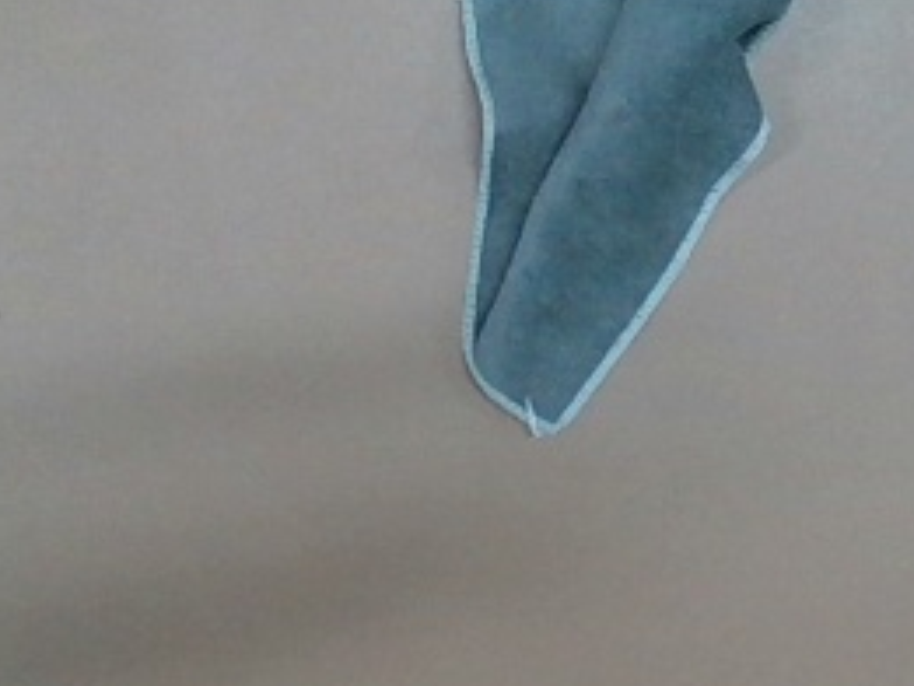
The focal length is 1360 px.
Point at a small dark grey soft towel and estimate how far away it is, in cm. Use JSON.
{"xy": [611, 78], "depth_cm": 57.6}
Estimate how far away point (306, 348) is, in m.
0.634
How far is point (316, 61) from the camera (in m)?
0.608
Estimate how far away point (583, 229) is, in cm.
59.9
